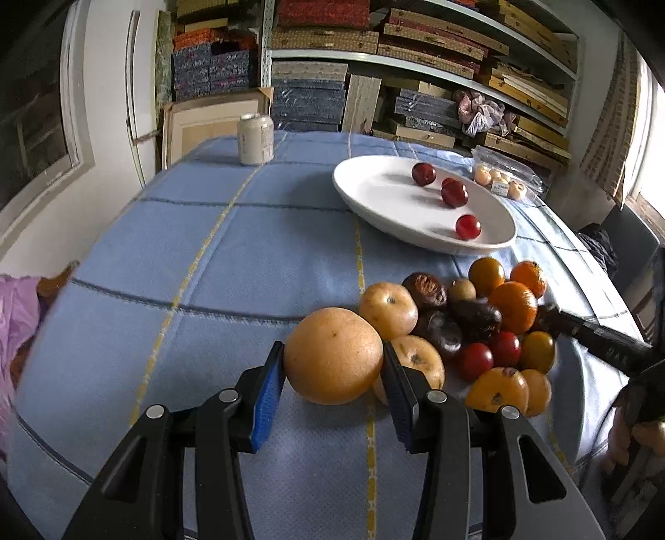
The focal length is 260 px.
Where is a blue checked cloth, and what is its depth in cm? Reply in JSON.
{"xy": [211, 267], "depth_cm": 21.7}
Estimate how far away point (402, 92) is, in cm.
101.9
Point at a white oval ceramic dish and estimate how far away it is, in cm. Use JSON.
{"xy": [377, 186], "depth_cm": 34.9}
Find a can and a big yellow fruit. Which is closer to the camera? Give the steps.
Can: at (254, 128), depth ≈ 34.8 cm
Big yellow fruit: at (333, 353), depth ≈ 9.7 cm
Depths: 9.7 < 34.8
Closer: big yellow fruit
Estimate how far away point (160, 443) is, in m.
0.048
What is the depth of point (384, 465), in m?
0.118
